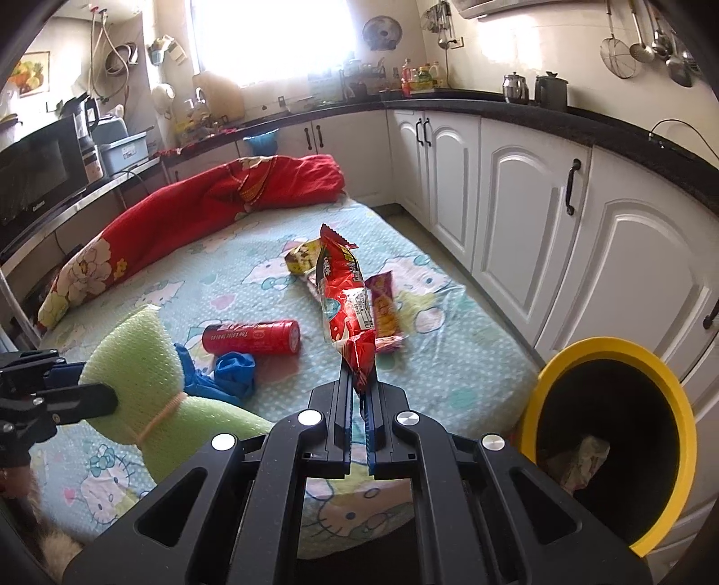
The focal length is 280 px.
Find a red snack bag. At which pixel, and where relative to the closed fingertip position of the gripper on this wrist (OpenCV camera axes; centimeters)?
[343,301], offset (-0.8, -3.3, 0.5)

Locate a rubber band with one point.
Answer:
(157, 416)

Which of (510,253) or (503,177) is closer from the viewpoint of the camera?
(503,177)

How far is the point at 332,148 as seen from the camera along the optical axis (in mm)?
1348

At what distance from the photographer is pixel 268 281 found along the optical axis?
32.3 cm

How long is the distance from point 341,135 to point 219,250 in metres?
1.21

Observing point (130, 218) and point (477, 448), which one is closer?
point (477, 448)

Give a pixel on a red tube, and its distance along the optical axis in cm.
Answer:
(252, 338), 21.9 cm

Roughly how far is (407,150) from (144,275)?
124.0 centimetres

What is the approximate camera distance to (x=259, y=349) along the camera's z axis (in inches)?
8.61

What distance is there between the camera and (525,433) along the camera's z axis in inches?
7.21

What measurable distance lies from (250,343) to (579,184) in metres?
0.64

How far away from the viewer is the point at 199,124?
1320 millimetres

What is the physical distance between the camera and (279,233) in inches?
16.40

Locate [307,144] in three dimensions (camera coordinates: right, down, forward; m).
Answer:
(-0.264, -0.806, 1.300)

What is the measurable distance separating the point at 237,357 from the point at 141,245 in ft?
1.35

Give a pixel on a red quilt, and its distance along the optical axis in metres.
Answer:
(202, 215), 0.469 metres

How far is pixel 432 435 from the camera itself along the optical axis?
7.2 cm

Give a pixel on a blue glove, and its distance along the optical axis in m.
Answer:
[234,374], 0.192 m

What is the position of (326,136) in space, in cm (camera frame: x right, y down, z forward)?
(-16.7, -85.1, 130.1)

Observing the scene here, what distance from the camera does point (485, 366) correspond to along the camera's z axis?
197 millimetres

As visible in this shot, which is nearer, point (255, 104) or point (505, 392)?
point (505, 392)
